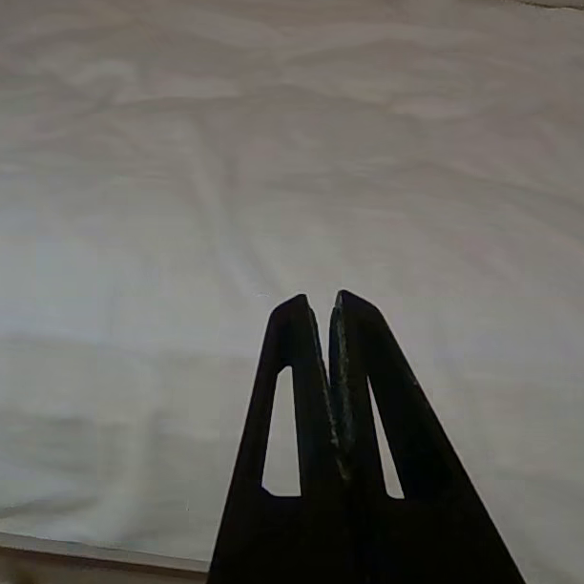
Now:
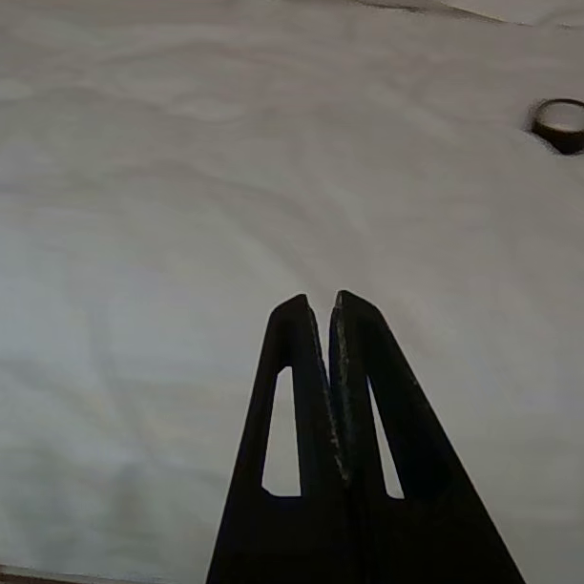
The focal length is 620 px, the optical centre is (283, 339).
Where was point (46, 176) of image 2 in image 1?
[310, 175]
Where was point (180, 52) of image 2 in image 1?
[374, 51]
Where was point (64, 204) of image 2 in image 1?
[348, 204]
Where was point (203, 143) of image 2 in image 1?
[447, 142]
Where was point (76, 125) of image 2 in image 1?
[309, 124]
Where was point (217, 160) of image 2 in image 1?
[472, 159]
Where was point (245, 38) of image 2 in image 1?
[434, 37]
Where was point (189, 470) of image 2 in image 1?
[515, 474]
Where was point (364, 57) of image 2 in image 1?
[560, 56]
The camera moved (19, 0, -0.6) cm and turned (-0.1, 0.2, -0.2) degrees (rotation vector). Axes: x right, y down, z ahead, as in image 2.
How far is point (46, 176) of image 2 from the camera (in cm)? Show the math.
Same point in image 1: (310, 175)
Lens distortion: small
Without the rotation = (310, 175) rotated by (0.1, -0.2, 0.2) degrees = (308, 174)
Parallax in x = 308 - 46 = 262 px
Pixels from centre = 308 - 283 = 25 px
Depth = (focal length · move right - pixels from centre · move ahead) / parallax = (620 · 19 - 25 · (-0.6)) / 262 = (11780 - (-15)) / 262 = 11795 / 262 = 45.0 cm
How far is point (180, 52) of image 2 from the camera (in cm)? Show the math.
Same point in image 1: (374, 51)
Lens distortion: small
Without the rotation = (374, 51) rotated by (0.1, -0.2, 0.2) degrees = (373, 50)
Parallax in x = 373 - 180 = 193 px
Pixels from centre = 373 - 283 = 90 px
Depth = (focal length · move right - pixels from centre · move ahead) / parallax = (620 · 19 - 90 · (-0.6)) / 193 = (11780 - (-54)) / 193 = 11834 / 193 = 61.3 cm
